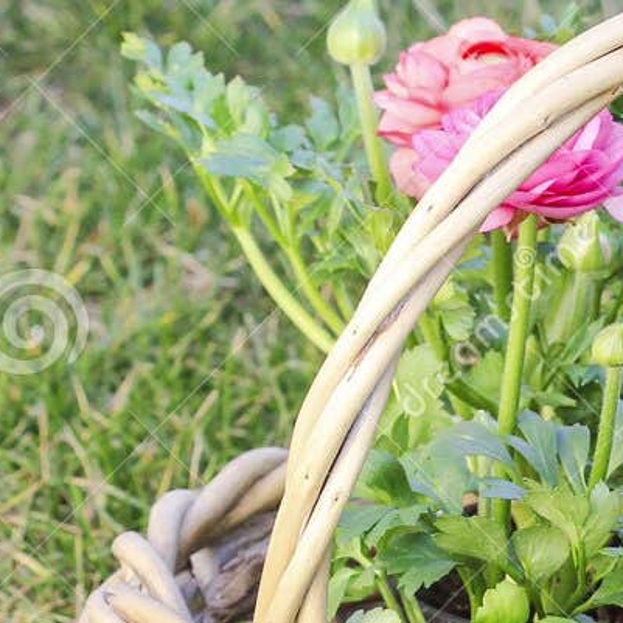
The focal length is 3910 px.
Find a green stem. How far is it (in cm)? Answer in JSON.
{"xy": [518, 320], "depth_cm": 118.3}
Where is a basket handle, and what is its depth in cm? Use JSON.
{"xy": [530, 142], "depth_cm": 107.8}
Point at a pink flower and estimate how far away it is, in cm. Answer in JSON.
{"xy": [552, 177], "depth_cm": 115.5}
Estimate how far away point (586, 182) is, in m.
1.16
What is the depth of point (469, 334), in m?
1.24
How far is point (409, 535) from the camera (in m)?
1.23
